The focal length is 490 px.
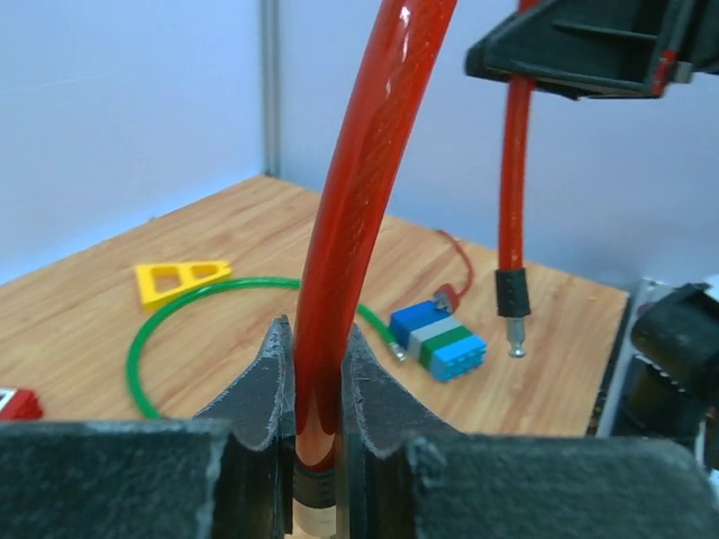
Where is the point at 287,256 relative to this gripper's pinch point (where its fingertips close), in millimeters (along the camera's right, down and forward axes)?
(-100, -39, 590)

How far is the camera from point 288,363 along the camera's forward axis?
0.354ft

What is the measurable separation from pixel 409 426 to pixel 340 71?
88.2 centimetres

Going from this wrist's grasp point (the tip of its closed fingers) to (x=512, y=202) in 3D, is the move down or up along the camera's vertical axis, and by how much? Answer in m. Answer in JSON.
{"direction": "up", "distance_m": 0.053}

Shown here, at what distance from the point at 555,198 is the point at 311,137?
46.8 centimetres

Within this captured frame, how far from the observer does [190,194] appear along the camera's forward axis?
34.74 inches

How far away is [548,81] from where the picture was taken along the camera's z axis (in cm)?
25.5

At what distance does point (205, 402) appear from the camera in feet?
1.591

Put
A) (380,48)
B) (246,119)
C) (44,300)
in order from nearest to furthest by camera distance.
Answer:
1. (380,48)
2. (44,300)
3. (246,119)

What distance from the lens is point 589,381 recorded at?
1.838 ft

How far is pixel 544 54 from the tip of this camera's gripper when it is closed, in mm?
175

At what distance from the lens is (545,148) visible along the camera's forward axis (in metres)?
0.742

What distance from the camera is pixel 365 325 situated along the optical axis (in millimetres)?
613

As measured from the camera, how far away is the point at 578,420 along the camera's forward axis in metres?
0.509

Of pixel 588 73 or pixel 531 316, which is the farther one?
pixel 531 316

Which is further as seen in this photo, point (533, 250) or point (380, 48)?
point (533, 250)

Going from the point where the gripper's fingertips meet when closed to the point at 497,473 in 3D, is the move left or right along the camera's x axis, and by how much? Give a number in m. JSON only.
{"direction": "right", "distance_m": 0.021}

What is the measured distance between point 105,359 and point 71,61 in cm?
41.4

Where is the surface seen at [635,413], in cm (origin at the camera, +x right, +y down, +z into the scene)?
(27.2, 14.3, 49.6)

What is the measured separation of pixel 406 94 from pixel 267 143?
0.980m

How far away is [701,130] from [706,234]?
0.459ft

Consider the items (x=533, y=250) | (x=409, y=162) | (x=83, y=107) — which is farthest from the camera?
(x=409, y=162)

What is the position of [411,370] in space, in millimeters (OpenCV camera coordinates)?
(58, 113, 552)

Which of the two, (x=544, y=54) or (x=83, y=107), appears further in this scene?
(x=83, y=107)

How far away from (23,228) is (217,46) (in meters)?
0.440

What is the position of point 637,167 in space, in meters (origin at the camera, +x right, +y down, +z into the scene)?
(0.380, -0.139, 0.691)

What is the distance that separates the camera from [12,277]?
64.9 cm
